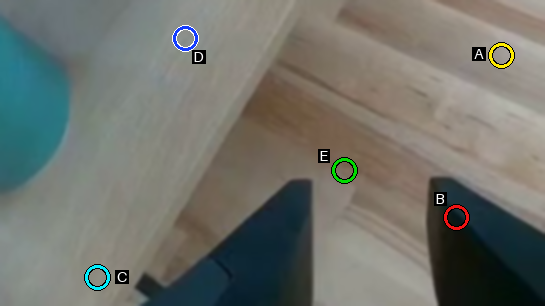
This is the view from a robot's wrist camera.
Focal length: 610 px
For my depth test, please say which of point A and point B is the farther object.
point A
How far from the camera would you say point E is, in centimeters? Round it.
40 centimetres
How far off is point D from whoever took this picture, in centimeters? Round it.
29 centimetres
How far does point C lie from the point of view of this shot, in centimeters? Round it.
27 centimetres
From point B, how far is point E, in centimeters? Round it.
32 centimetres
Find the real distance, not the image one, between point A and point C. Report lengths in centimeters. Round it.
28 centimetres
